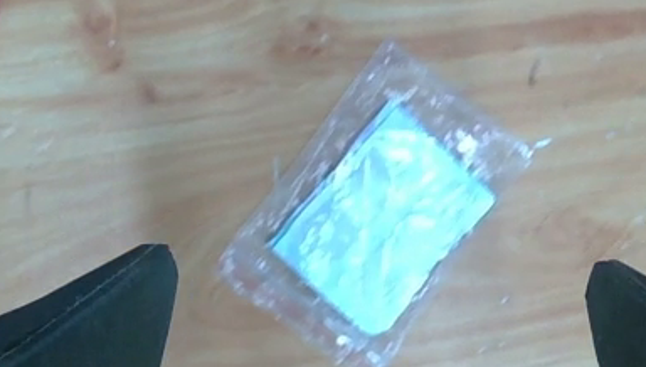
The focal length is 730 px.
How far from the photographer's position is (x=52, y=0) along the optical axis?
31.3 cm

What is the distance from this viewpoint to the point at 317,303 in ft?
1.083

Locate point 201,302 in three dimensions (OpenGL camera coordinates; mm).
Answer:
(-52, -51, -322)

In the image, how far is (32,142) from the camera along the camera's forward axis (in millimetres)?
311

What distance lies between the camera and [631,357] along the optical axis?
119 mm

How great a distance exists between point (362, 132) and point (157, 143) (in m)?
0.091

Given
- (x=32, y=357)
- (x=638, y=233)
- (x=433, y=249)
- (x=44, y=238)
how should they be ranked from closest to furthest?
(x=32, y=357) → (x=44, y=238) → (x=433, y=249) → (x=638, y=233)

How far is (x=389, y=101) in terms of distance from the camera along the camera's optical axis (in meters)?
0.336

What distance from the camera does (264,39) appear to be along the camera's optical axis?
1.078 feet

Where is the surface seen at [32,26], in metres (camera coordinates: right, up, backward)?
(-0.120, 0.066, -0.312)

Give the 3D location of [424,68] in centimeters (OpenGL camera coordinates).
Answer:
(4.9, 5.5, -34.1)

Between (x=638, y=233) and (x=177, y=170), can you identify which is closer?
(x=177, y=170)

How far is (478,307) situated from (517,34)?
13.4cm

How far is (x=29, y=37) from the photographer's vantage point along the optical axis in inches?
12.26

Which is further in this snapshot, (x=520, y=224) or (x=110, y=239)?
(x=520, y=224)

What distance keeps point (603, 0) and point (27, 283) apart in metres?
0.301

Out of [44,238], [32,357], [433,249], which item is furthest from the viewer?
[433,249]

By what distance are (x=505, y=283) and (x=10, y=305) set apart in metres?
0.219

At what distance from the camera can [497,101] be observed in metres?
0.348

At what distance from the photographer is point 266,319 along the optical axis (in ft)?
1.071

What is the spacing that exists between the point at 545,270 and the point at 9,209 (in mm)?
244

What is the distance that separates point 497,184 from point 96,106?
0.609 feet

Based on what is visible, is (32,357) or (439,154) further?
(439,154)
